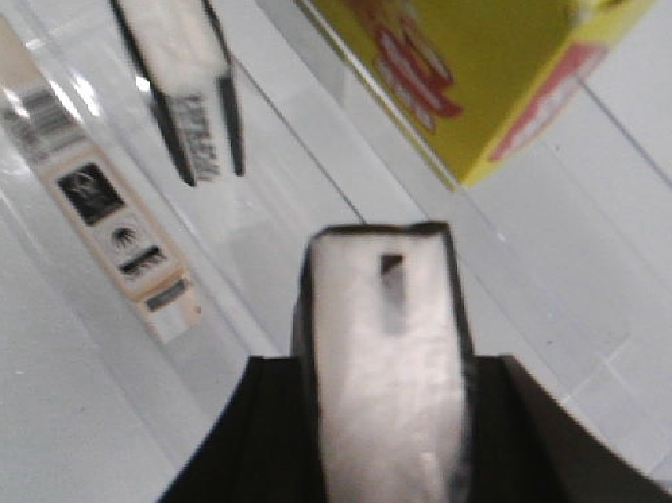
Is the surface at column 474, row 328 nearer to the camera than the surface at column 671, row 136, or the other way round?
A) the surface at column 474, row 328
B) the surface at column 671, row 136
A)
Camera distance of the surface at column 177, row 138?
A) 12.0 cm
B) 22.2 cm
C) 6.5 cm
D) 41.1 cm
B)
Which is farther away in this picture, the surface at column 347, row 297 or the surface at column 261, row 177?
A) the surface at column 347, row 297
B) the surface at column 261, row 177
B)
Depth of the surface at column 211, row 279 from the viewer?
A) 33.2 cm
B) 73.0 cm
A)
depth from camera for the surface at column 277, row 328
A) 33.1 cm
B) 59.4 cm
A)
